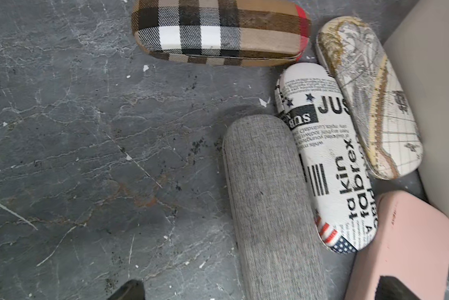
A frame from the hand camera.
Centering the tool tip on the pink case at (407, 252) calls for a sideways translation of 12.1 cm right.
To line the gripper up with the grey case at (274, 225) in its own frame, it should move 1.0 cm right and 4.9 cm down.
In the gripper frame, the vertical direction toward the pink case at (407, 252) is down.
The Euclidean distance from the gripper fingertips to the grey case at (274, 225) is 10.3 cm.
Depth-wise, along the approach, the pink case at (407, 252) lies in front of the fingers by 9.9 cm.
